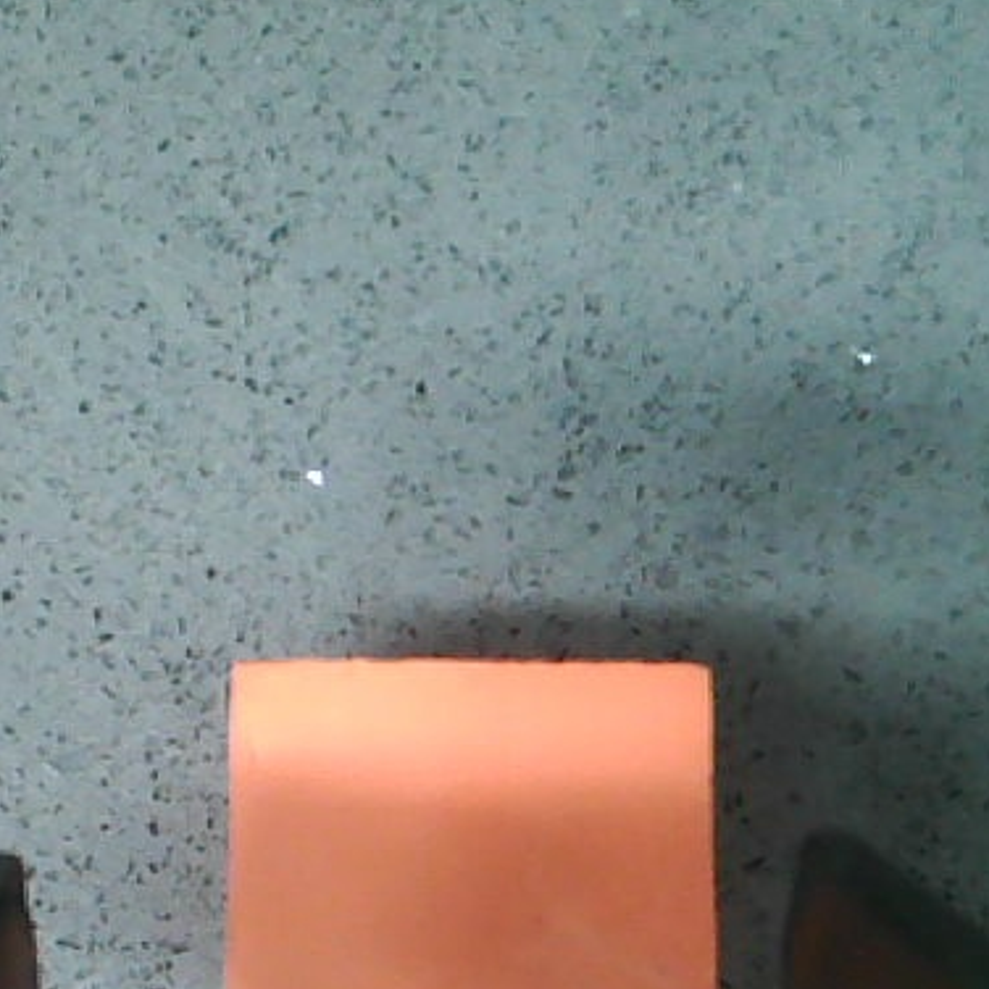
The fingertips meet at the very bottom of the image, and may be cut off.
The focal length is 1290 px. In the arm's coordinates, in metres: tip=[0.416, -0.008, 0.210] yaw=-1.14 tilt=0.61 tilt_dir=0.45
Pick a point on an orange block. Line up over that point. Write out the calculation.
Orange block: at (472, 924)
Where the gripper would land: (442, 938)
Error right in the image ~ 0.004 m
Error up in the image ~ 0.001 m
Image right, in the arm's axes = (cos(yaw), sin(yaw)) = (cos(-1.14), sin(-1.14)) = (0.418, -0.909)
Image up, in the arm's axes = (-sin(yaw), cos(yaw)) = (0.909, 0.418)
Move = error right * image right + error up * image up = 0.004 * (0.418, -0.909) + 0.001 * (0.909, 0.418) = (0.003, -0.003) m
Goal = tip + move = (0.416, -0.008) + (0.003, -0.003) = (0.419, -0.011) m
Distance to move = sqrt(0.003**2 + (-0.003)**2) = 0.004 m
Already lined up (within 0.02 m)? 0.004 < 0.02, so yes
